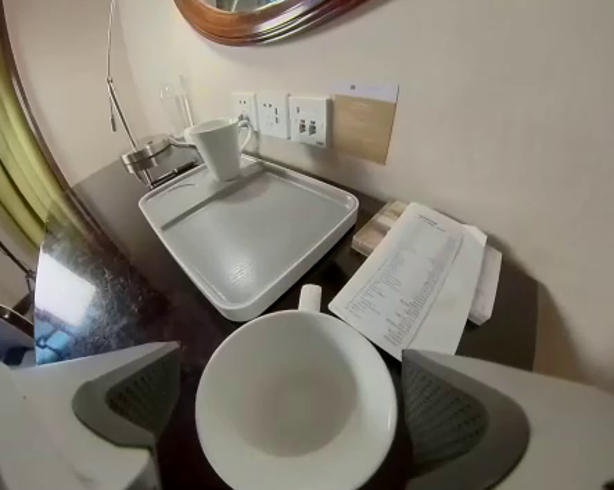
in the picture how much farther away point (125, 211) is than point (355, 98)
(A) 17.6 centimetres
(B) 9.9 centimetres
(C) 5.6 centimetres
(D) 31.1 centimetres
C
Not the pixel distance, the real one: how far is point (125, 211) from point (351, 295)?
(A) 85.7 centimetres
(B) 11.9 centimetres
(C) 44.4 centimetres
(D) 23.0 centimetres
C
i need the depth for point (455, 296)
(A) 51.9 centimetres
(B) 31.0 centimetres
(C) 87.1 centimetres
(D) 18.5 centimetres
D
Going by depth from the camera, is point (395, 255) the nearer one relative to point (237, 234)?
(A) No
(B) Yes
B
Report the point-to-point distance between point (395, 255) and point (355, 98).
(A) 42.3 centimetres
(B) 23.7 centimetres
B
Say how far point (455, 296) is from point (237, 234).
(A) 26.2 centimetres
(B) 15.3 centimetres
A
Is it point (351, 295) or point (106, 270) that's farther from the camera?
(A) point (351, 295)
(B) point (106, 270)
B
